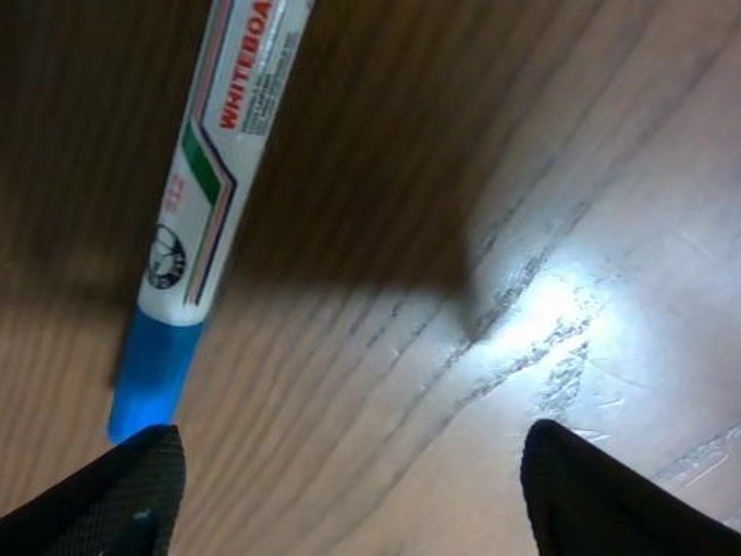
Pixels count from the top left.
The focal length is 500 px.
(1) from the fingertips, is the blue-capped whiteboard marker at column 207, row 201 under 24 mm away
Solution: No
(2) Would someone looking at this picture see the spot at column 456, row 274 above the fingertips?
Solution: Yes
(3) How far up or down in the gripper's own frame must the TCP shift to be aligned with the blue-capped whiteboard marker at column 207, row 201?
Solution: 44 mm up
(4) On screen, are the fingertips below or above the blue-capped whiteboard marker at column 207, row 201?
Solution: Below
